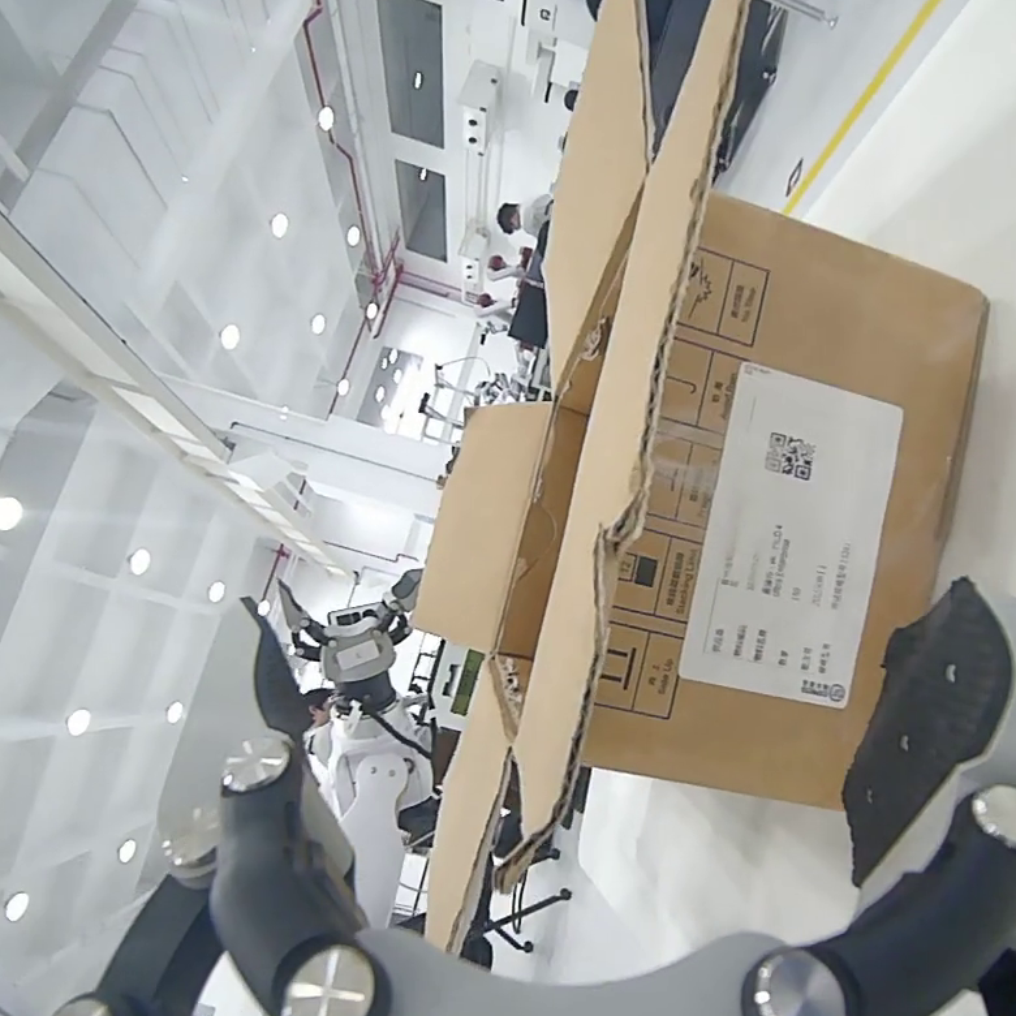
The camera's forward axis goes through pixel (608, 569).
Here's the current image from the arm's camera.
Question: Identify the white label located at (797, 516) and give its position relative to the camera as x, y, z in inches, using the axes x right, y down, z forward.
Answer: (3.5, -1.0, 9.9)

